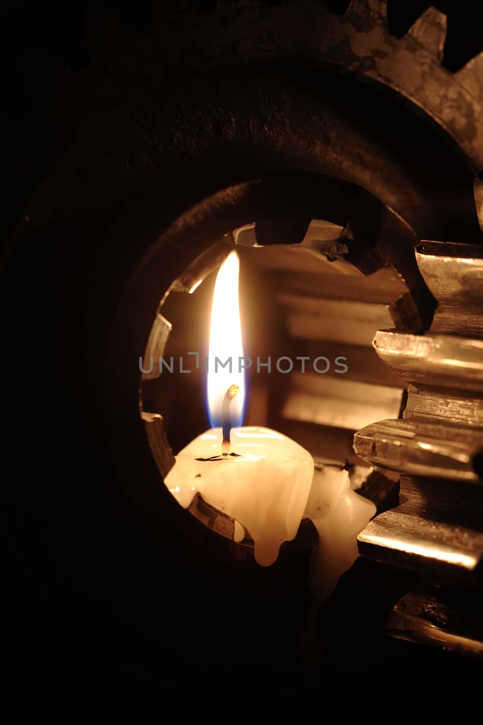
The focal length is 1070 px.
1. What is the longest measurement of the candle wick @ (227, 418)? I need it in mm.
11 mm
